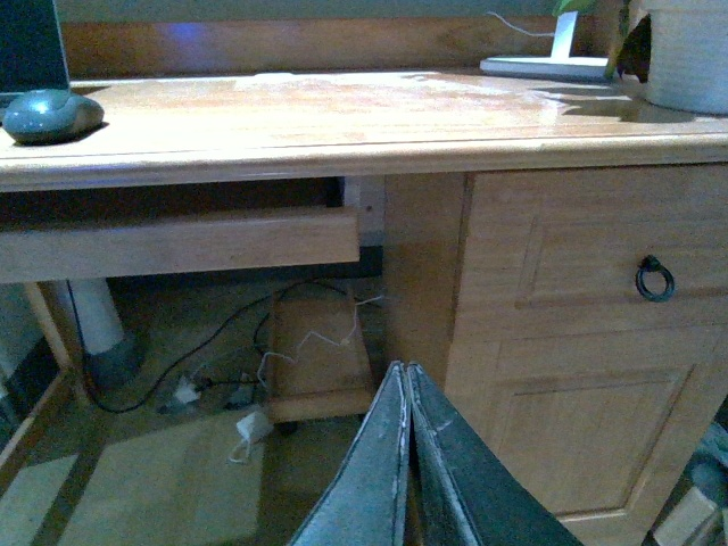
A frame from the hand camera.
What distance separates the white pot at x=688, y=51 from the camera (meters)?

Looks like 0.459m.

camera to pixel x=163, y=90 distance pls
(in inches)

It's 25.9in away.

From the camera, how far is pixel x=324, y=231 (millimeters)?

Pixel x=324, y=231 sits about 394mm away.

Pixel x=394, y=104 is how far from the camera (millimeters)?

Roughly 547mm from the viewpoint.

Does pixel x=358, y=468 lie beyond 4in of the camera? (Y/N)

N

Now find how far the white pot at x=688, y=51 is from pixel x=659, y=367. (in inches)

~13.9in

